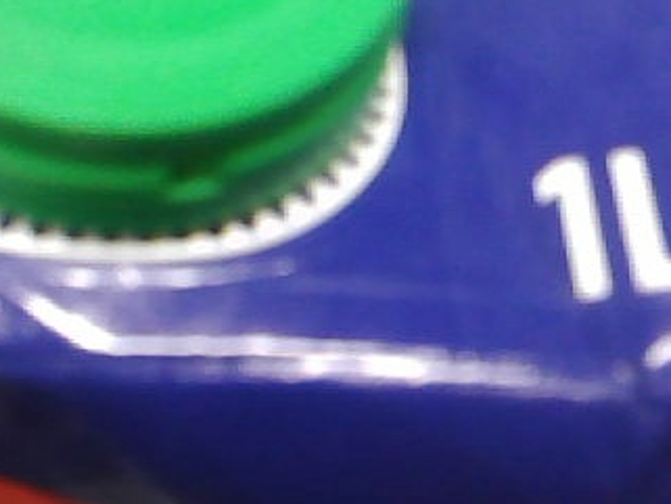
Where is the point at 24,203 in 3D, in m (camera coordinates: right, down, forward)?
(-0.016, -0.002, 0.052)

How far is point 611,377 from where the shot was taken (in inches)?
2.03

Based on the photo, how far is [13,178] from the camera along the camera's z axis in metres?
0.051

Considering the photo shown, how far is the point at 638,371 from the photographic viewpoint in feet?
0.170

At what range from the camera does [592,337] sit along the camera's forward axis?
2.06 inches

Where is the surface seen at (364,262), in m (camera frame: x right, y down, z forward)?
(0.001, 0.001, 0.053)

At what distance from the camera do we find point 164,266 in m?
0.052

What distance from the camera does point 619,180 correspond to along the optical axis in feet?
0.186

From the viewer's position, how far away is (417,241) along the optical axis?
0.054m

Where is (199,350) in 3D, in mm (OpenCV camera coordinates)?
(-7, 5, 50)

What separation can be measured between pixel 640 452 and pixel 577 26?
0.079 feet

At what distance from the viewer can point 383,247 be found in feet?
0.175

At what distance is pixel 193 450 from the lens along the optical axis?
5.2 centimetres

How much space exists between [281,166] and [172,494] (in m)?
0.018
